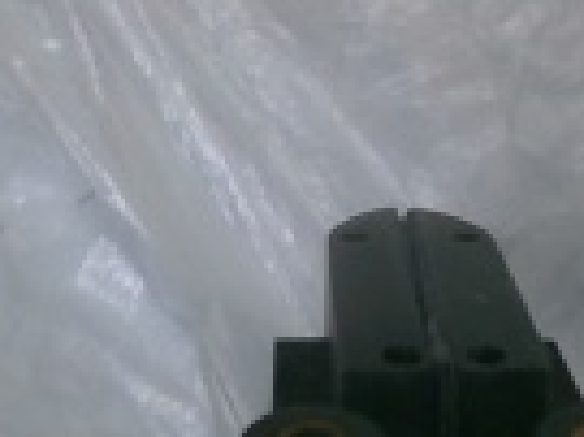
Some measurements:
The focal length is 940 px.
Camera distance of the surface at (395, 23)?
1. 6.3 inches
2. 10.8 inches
1.
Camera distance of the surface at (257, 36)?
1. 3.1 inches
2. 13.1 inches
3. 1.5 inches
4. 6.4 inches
4.
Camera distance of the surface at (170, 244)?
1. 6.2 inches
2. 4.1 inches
1.
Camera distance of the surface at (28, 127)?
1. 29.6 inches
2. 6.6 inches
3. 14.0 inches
2.
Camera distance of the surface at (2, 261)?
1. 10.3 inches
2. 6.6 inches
2.
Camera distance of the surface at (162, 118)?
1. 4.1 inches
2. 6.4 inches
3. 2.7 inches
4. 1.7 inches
2.
